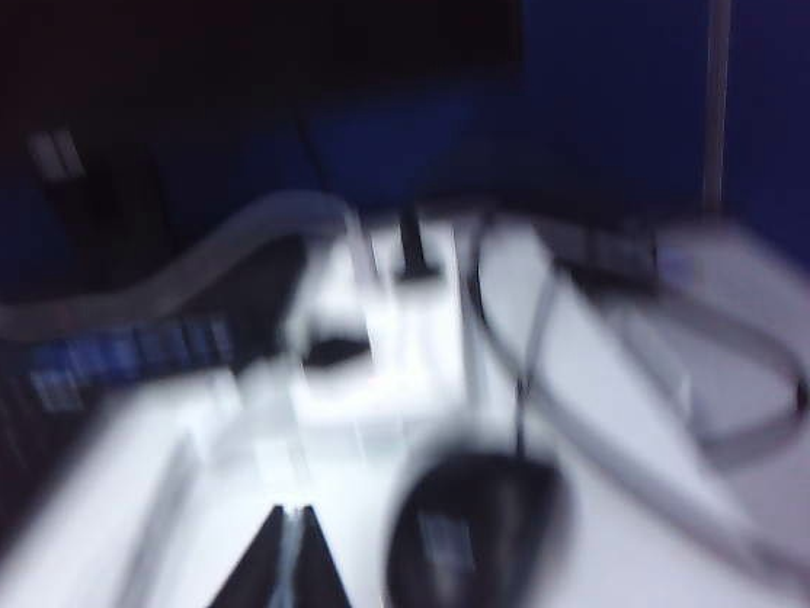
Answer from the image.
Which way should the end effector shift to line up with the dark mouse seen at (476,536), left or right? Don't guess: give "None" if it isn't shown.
right
